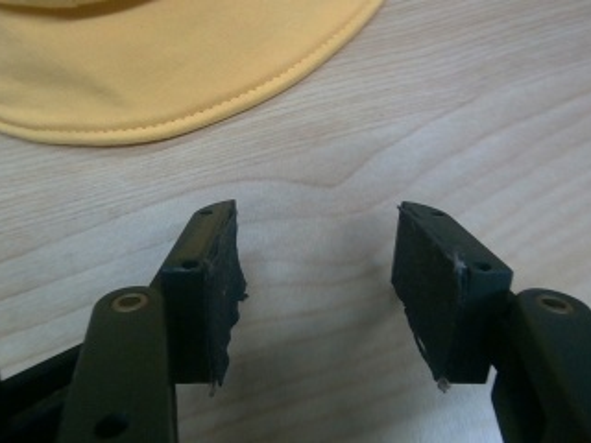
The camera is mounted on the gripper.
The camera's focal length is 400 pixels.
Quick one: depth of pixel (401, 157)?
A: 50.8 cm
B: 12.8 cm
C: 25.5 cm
B
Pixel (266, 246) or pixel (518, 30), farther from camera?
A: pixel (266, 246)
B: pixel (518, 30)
B
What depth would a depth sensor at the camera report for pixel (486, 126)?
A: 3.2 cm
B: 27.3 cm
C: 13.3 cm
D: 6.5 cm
C
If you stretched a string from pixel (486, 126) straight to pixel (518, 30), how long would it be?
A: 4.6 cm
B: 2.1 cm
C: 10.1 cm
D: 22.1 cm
A
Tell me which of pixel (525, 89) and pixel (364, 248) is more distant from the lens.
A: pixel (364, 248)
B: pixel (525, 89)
B
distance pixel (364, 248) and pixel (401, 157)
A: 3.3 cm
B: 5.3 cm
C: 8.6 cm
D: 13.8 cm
A
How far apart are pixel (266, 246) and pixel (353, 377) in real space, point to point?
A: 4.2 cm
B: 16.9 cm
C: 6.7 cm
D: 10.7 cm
A
